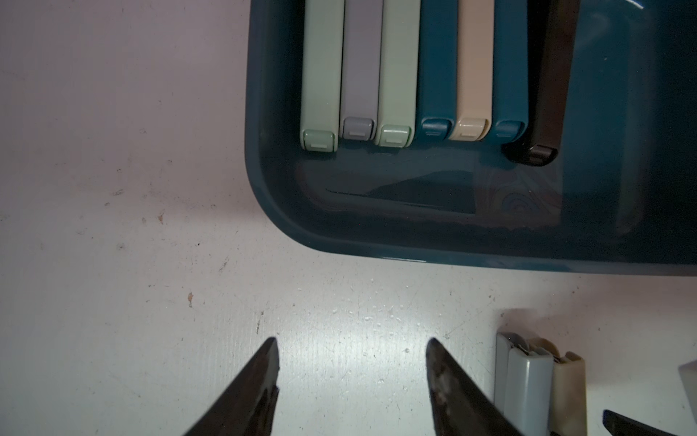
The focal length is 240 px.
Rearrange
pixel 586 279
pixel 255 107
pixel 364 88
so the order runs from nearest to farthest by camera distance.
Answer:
pixel 255 107 → pixel 364 88 → pixel 586 279

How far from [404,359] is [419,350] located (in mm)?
15

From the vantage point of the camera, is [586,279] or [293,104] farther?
[586,279]

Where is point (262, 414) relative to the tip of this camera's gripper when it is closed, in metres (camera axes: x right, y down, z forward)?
(-0.030, 0.014, -0.011)

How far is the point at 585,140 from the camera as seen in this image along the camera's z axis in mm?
227

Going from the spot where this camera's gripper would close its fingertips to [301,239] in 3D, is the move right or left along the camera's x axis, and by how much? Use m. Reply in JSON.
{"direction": "left", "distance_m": 0.025}

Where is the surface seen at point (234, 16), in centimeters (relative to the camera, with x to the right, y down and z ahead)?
(-9.0, -14.6, 19.2)

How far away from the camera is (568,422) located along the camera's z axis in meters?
0.195

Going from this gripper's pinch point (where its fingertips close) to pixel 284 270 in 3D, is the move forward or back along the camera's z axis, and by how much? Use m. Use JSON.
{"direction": "forward", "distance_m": 0.103}

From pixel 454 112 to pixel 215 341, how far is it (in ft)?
0.813

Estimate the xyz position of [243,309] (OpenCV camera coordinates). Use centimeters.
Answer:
(-8.4, 7.1, 19.5)

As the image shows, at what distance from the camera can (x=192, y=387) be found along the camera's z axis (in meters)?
0.191

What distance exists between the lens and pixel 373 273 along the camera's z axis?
0.207m

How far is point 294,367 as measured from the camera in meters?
0.201

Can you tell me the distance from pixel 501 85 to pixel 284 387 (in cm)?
28.1

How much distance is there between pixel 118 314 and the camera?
184 millimetres

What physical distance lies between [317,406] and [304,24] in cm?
28.4

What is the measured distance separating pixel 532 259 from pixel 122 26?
32.3 centimetres

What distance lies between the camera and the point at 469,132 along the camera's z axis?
18.7 cm

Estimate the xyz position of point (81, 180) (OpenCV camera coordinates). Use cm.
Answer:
(-19.9, -2.4, 18.0)

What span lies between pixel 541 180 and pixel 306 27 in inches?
9.18

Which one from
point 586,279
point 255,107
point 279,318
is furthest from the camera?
point 586,279

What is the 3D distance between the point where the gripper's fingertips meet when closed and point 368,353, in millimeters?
129

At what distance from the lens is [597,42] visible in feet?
0.746

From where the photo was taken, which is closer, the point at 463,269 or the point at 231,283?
the point at 231,283

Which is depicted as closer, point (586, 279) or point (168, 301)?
point (168, 301)

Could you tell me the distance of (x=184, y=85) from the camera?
188mm
